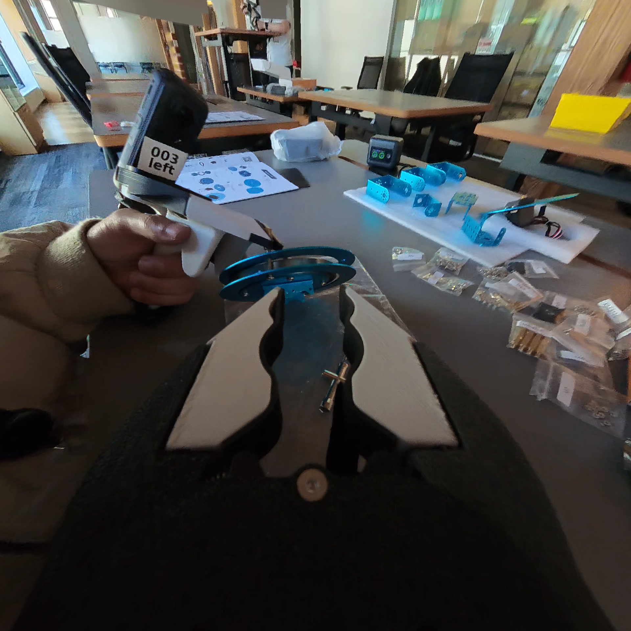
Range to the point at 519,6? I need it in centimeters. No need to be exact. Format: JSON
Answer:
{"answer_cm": 293}
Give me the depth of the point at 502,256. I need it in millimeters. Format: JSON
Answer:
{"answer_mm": 361}
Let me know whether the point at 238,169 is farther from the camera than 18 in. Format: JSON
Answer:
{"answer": true}
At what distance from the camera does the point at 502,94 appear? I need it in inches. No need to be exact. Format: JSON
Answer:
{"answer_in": 129}
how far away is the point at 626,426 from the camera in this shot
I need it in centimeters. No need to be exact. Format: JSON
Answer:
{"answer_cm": 20}
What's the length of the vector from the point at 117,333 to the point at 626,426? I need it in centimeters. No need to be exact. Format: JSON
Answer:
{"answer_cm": 43}
